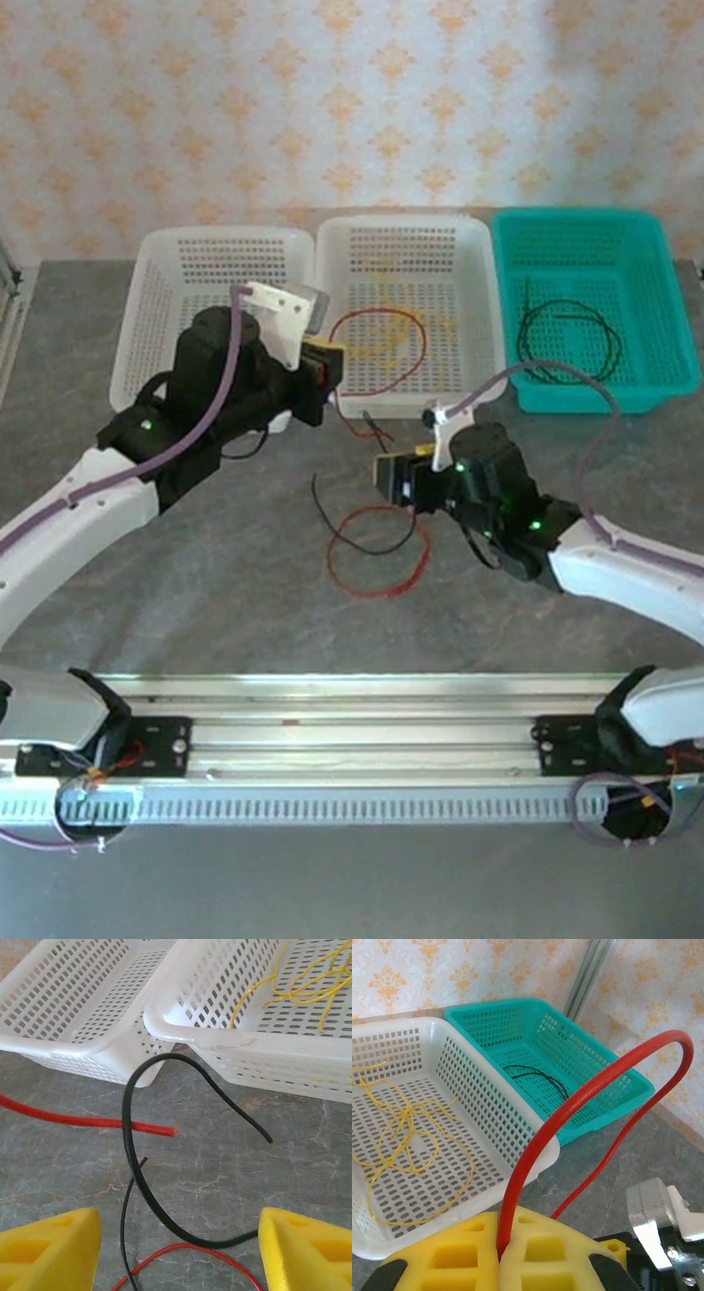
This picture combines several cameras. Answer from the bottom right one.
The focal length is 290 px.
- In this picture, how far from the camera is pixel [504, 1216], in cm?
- The camera is 6.7 cm from pixel [504, 1216].
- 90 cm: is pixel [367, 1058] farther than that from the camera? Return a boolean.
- False
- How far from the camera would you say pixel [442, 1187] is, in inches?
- It's roughly 15.6 in from the lens.
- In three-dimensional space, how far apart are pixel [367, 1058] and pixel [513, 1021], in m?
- I get 0.333 m.
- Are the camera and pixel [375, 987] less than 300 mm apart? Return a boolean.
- False
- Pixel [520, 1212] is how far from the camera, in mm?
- It's 85 mm away.
